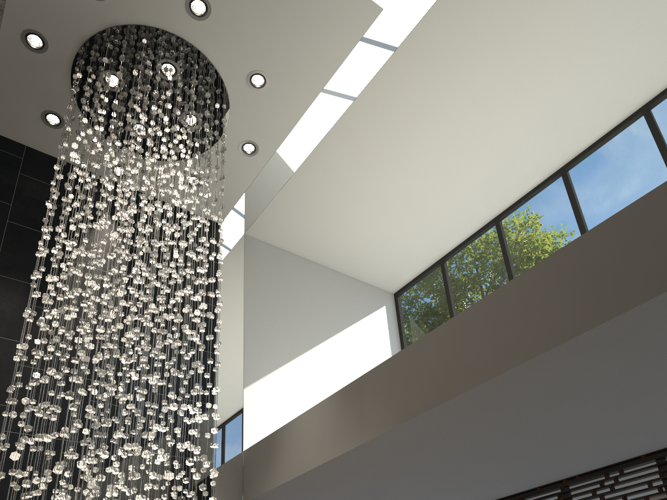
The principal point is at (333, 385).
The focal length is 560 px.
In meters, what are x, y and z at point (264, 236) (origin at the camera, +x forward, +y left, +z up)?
(6.52, 0.80, 1.72)

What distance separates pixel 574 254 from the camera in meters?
2.80

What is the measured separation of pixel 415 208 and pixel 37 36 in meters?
3.81

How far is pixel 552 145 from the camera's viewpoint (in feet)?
18.4

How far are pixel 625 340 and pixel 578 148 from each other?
12.3ft

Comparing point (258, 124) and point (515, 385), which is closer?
point (515, 385)

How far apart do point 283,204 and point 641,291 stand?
4.36 meters

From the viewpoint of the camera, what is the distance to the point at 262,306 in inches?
243

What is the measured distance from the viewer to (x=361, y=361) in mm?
6795

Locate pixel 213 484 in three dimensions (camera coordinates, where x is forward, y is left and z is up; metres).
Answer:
(3.35, 0.72, -0.59)

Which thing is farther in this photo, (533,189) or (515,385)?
(533,189)

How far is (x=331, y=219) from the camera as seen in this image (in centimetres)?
634

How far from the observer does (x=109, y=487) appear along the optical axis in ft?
10.4

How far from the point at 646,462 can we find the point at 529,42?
3.56m

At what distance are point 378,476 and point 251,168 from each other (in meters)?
3.31

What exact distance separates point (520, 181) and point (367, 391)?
3.51 m

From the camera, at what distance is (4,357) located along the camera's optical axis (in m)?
4.35

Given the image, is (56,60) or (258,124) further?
(258,124)

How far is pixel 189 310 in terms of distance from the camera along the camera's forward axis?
3.69 m

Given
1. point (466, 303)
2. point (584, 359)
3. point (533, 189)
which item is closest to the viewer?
point (584, 359)

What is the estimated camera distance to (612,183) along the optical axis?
17.6ft

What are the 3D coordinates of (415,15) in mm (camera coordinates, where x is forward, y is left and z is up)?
(4369, -641, 2876)

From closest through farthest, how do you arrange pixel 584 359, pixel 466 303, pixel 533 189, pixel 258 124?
pixel 584 359, pixel 258 124, pixel 533 189, pixel 466 303
